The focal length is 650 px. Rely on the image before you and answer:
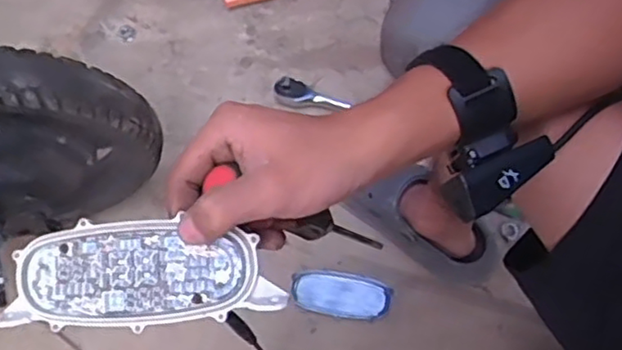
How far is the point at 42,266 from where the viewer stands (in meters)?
0.34

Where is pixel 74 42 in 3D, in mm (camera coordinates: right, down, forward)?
(-365, -206, 1016)

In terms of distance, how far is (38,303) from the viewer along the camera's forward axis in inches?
13.49

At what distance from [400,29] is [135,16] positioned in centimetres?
42.0

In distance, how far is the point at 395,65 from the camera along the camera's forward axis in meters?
0.94

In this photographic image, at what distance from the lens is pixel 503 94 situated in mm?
373

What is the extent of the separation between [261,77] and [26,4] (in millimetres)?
404

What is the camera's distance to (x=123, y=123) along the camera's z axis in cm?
67.6

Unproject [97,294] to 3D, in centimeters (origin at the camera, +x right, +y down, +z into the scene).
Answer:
(-11.0, 6.2, 33.8)

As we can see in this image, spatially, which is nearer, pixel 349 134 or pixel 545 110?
pixel 349 134

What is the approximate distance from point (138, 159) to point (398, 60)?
39.2 cm

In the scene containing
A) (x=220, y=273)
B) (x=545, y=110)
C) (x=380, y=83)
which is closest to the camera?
(x=220, y=273)

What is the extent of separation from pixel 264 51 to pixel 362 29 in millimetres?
158

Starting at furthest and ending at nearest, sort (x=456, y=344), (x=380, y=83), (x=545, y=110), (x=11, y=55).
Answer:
(x=380, y=83) → (x=456, y=344) → (x=11, y=55) → (x=545, y=110)

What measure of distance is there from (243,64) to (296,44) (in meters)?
0.09

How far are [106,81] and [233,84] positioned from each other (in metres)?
0.35

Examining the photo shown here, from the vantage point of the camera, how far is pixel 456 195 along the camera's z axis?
0.40 metres

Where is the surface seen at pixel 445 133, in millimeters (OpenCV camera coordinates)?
(77, -24, 371)

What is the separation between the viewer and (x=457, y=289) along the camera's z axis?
85.7cm

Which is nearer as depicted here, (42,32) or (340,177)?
(340,177)

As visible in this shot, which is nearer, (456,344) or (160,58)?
(456,344)

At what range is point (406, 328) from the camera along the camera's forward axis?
834mm

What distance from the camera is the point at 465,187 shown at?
1.274 feet
